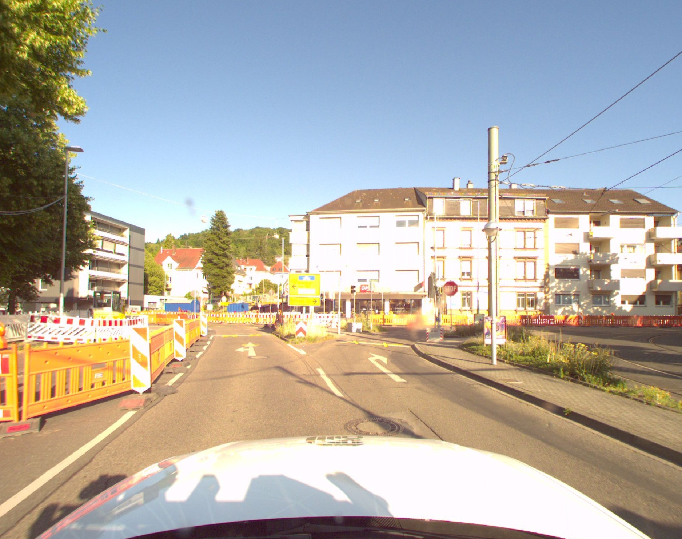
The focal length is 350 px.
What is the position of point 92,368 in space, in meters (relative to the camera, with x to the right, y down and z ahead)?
(-3.92, 1.53, 5.30)

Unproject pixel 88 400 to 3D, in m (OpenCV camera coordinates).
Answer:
(-3.94, 2.01, 5.20)

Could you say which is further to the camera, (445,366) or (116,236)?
(116,236)

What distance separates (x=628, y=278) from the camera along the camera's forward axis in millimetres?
39050

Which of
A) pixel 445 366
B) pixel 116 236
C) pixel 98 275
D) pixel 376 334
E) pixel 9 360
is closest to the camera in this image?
pixel 9 360

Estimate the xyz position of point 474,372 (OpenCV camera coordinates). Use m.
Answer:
(3.09, 2.37, 8.11)

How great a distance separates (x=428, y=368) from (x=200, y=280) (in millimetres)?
77128

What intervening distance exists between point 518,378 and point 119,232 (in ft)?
192

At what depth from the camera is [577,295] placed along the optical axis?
3863 cm

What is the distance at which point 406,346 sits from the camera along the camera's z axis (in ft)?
48.1

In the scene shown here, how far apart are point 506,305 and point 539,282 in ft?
14.4

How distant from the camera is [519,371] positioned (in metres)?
8.12

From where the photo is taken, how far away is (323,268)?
39546 mm

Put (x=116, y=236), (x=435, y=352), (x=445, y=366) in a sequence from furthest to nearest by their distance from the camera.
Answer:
1. (x=116, y=236)
2. (x=435, y=352)
3. (x=445, y=366)

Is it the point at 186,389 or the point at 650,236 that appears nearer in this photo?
the point at 186,389

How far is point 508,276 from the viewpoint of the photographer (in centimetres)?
3852

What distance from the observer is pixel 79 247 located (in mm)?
20850

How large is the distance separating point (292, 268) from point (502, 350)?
3139cm

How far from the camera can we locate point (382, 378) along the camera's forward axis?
25.8 feet

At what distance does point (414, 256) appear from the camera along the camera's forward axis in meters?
38.5

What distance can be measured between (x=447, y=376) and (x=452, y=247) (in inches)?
1271

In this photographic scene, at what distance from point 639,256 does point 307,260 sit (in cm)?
3586
